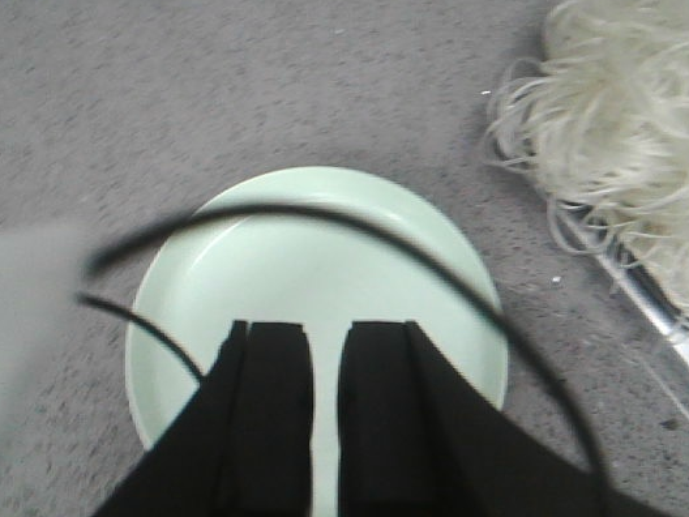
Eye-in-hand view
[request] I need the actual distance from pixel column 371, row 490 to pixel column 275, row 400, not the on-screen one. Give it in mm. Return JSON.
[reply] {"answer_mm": 19}
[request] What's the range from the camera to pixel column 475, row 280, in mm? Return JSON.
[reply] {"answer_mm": 325}
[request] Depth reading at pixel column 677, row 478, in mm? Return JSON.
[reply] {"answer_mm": 311}
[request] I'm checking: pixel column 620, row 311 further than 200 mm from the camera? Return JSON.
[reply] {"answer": true}
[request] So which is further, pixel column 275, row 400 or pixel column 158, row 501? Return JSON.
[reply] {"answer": "pixel column 275, row 400"}
